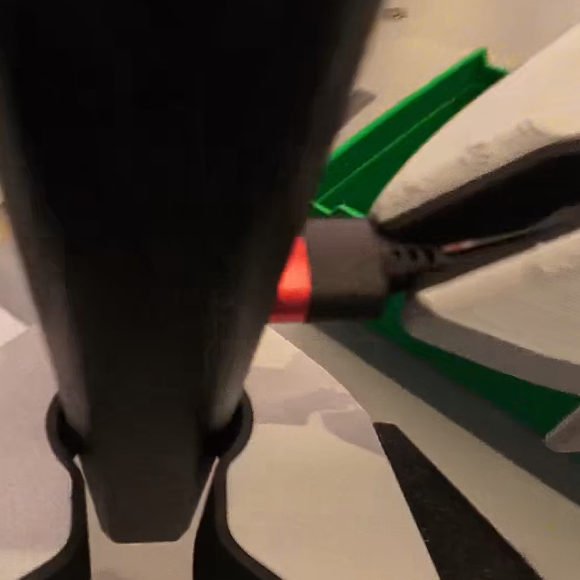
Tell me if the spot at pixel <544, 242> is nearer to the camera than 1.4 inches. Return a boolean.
false

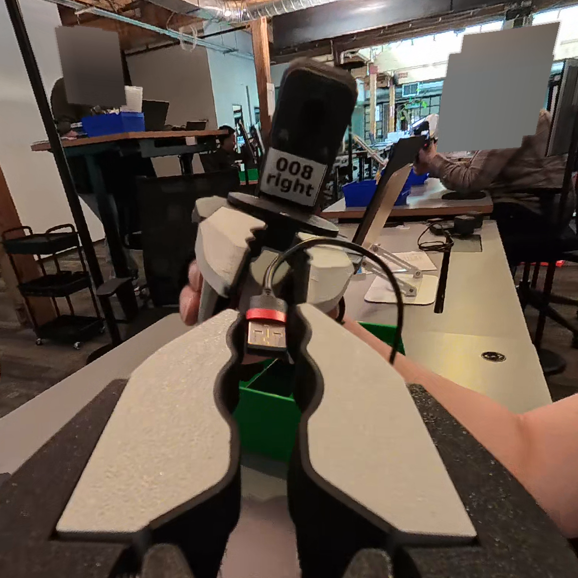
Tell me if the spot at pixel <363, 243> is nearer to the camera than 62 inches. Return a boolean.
true

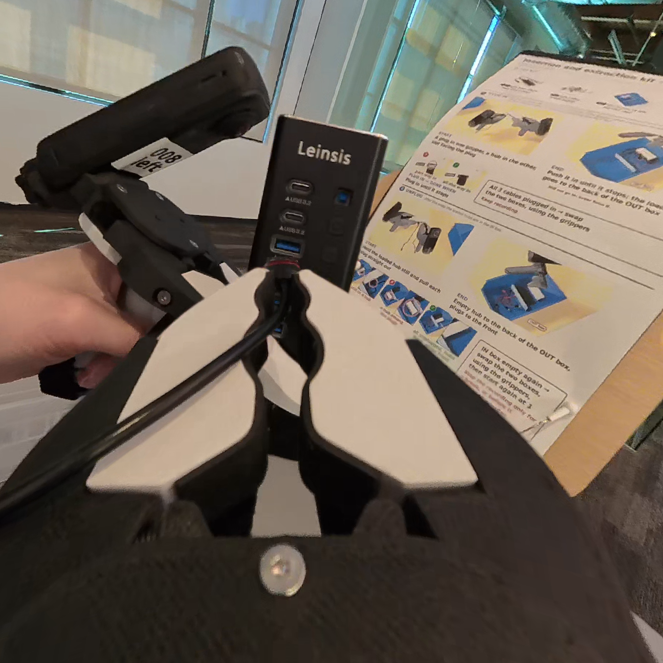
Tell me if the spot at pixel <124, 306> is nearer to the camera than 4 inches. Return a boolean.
false

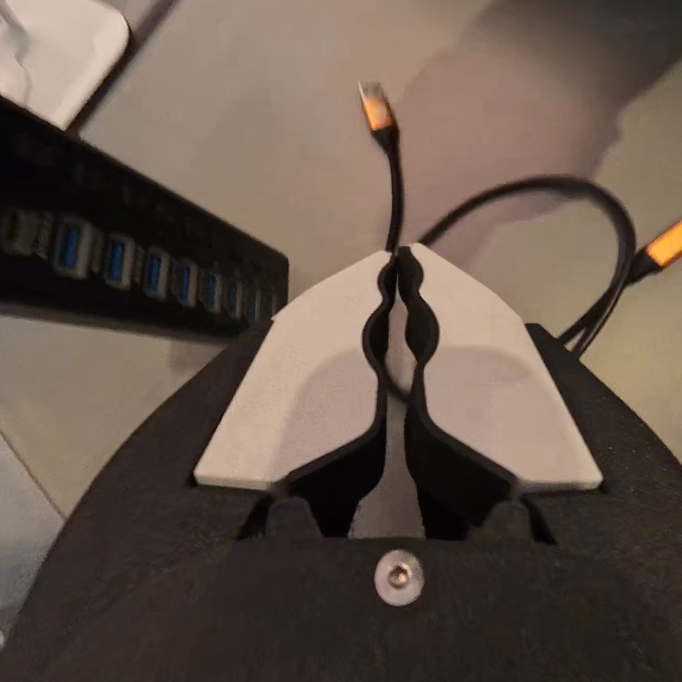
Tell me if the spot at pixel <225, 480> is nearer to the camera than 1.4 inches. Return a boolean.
false

